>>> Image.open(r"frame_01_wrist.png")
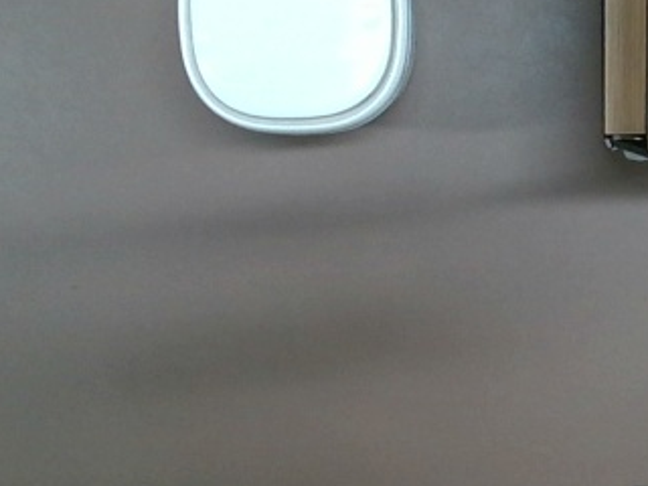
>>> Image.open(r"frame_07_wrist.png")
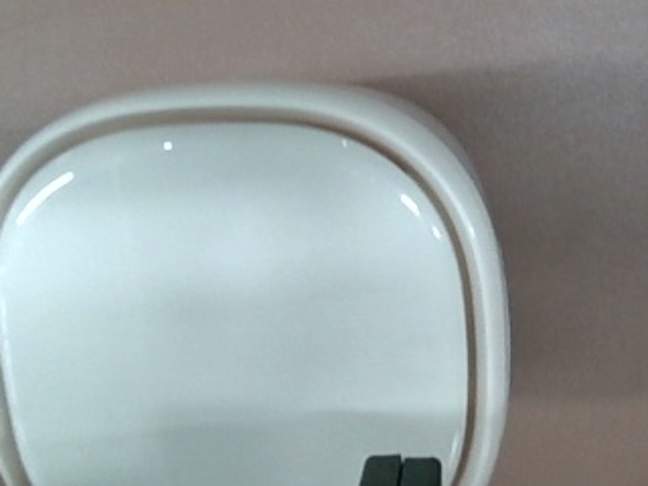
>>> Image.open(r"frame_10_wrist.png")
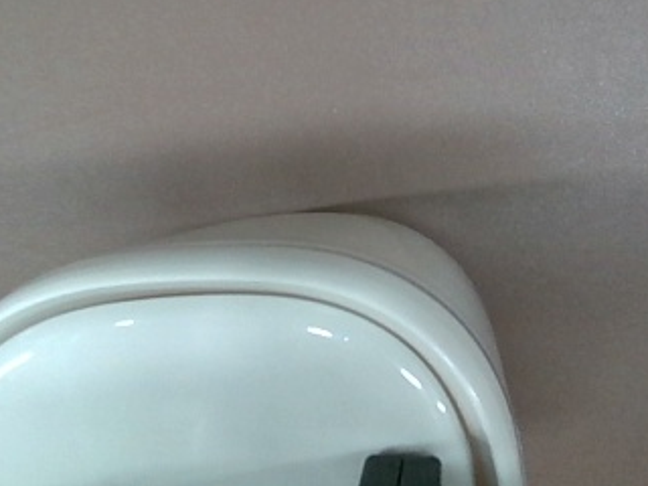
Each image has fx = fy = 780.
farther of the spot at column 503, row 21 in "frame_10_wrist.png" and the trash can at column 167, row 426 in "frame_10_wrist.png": spot at column 503, row 21 in "frame_10_wrist.png"
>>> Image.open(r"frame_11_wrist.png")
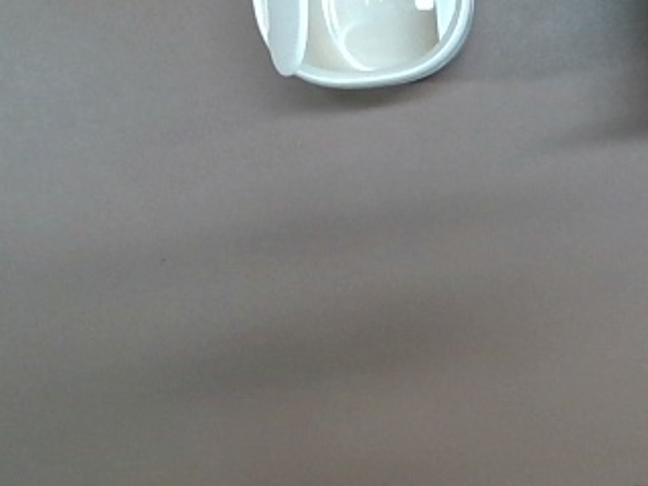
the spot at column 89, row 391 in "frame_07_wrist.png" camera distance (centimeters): 20
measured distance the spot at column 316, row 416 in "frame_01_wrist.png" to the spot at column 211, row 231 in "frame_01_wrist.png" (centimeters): 17
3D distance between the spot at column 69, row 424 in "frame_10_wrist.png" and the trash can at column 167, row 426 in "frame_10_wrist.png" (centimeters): 2
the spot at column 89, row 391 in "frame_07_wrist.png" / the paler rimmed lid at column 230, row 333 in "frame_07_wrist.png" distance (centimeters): 4
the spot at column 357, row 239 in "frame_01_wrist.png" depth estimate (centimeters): 61
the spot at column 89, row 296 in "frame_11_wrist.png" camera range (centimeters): 70
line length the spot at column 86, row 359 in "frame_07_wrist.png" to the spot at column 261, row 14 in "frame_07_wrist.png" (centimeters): 17
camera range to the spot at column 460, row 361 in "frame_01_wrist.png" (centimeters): 61
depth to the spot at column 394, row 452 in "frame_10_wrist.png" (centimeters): 16
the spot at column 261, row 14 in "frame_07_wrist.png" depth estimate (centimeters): 31
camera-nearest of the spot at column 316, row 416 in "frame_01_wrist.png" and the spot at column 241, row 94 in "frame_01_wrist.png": spot at column 241, row 94 in "frame_01_wrist.png"
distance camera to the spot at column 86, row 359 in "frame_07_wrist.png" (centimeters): 20
